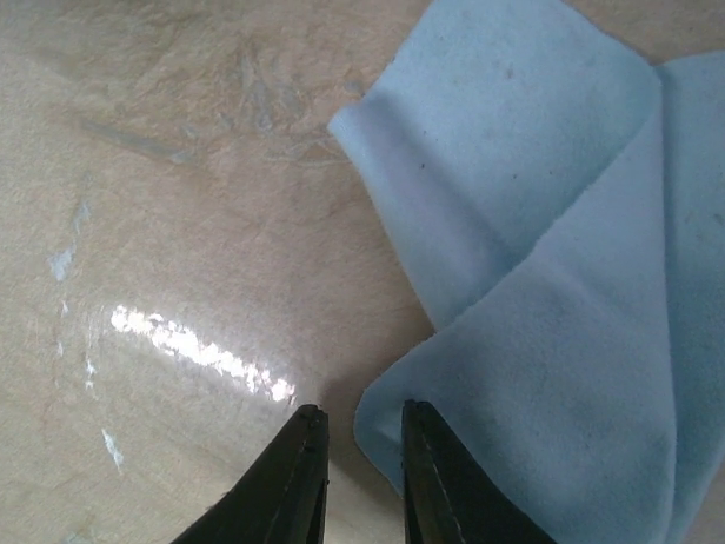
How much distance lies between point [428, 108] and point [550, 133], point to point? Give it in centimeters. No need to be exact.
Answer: 2 cm.
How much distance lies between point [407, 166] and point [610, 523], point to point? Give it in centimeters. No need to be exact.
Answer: 8 cm.
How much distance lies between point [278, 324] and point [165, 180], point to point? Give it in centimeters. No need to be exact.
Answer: 4 cm.
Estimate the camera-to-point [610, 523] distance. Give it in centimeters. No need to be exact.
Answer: 9 cm.
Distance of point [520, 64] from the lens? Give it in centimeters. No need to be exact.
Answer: 8 cm.
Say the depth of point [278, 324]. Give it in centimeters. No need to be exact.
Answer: 10 cm.
